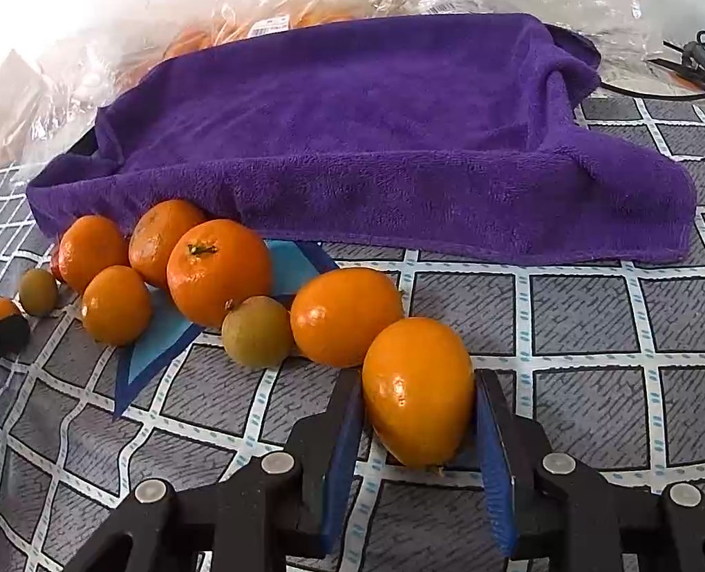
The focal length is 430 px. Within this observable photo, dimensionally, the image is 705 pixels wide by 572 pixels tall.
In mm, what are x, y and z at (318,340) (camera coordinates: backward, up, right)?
(-125, -16, -10)

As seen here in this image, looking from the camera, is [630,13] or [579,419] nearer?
[579,419]

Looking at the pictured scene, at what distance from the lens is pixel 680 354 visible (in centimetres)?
10.7

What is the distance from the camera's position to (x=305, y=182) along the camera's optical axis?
16.2 centimetres

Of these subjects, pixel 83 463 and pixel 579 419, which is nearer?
pixel 579 419

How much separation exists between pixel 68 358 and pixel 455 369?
0.18m

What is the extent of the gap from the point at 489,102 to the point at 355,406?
19.9 cm

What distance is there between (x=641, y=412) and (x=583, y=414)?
19 mm

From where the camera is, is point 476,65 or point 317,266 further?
point 476,65

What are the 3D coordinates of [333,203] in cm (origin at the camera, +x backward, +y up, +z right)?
(-16.4, 3.2, -0.8)

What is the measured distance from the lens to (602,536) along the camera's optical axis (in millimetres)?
51

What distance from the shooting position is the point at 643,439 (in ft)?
0.31

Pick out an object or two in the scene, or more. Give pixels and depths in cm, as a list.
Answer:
- oval orange (417, 389): 10.0 cm
- round orange (345, 315): 12.3 cm
- small greenish fruit (255, 331): 13.6 cm

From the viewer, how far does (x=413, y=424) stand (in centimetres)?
9.8

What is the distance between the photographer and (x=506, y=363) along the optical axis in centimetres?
12.5

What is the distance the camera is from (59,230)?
9.16 inches

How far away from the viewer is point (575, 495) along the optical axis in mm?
61

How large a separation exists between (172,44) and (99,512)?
448 millimetres
